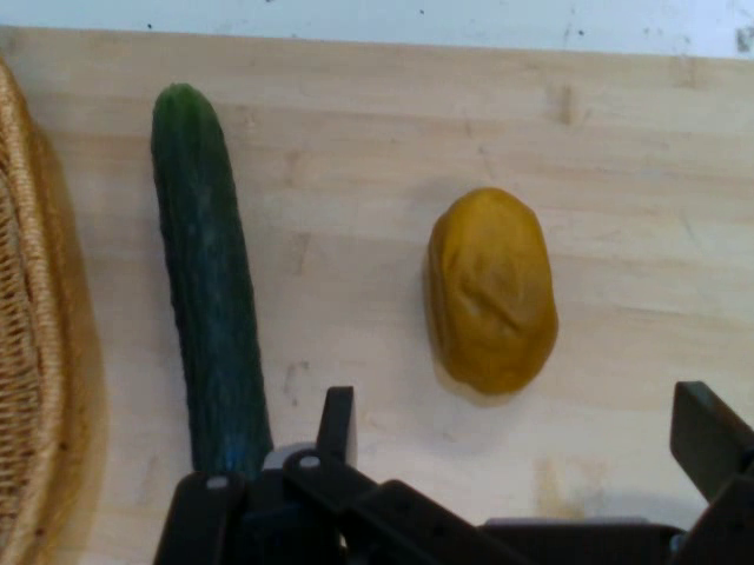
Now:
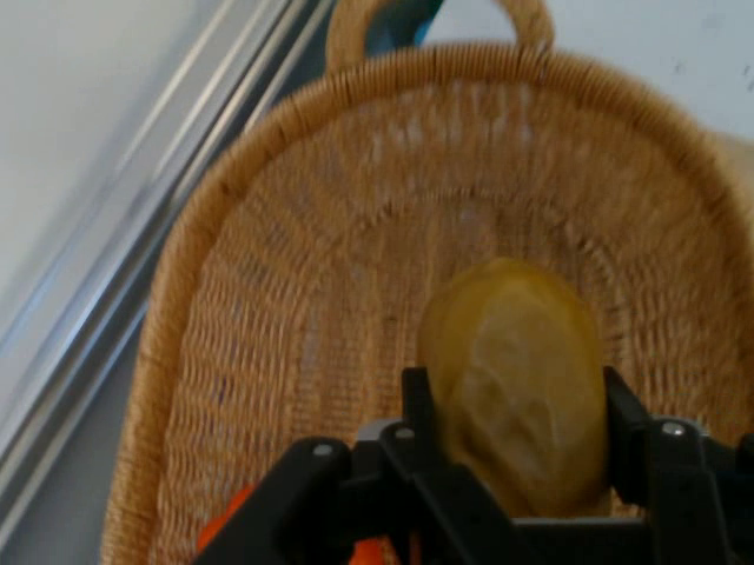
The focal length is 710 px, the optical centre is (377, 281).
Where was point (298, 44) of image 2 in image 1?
out of view
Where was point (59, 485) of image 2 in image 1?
out of view
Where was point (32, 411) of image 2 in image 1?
out of view
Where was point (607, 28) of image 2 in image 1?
out of view
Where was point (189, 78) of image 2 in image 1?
out of view
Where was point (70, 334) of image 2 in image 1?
out of view
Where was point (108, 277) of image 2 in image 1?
out of view
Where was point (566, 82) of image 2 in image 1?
out of view
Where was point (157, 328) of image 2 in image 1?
out of view
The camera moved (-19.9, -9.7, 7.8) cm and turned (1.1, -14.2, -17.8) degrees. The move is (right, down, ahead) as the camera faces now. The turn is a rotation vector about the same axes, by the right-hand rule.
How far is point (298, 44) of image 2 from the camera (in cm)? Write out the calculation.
Match in image 1: out of view, so can't triangulate
Depth by eye ~ 51.7 cm
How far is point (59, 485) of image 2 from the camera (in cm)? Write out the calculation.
Match in image 1: out of view, so can't triangulate
Depth by eye ~ 42.2 cm
